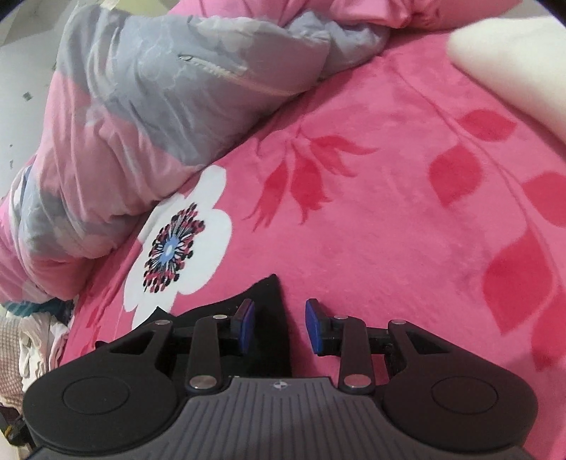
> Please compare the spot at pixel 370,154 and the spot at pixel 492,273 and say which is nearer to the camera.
Pretty sure it's the spot at pixel 492,273.
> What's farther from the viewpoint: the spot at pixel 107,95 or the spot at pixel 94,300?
The spot at pixel 94,300 is the farther one.
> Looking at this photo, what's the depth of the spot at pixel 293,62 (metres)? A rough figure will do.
That's 0.27 m.
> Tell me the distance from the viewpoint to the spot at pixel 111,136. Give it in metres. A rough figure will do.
0.32 m or so.
